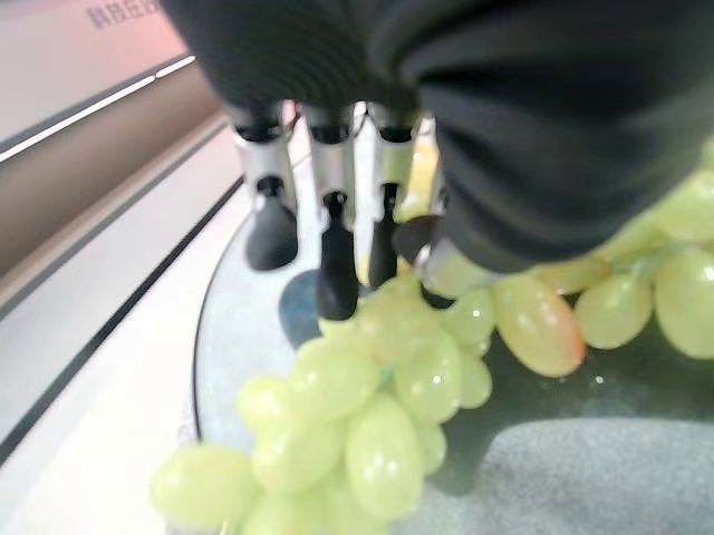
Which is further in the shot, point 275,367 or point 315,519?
point 275,367

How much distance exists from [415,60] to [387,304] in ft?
0.272

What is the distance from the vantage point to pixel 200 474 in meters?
0.112

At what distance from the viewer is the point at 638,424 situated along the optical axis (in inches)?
4.78

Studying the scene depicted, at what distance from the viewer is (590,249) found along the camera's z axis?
0.198 feet

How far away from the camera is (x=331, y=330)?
128mm

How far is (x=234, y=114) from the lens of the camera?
8.0cm

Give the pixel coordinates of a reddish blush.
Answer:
(538, 323)

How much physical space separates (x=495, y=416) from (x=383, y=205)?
0.311 ft

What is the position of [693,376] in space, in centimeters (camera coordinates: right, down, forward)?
(12.0, 3.3, 12.7)

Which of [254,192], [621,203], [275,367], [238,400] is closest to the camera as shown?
[621,203]

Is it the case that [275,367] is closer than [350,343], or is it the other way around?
[350,343]

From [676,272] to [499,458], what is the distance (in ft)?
0.292

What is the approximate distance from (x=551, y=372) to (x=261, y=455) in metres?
0.105

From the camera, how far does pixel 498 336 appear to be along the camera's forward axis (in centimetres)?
15.3

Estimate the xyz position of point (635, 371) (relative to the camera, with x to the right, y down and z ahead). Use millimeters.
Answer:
(105, 33, 135)

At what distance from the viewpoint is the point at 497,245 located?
0.066 m

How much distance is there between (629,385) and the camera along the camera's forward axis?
0.437 ft
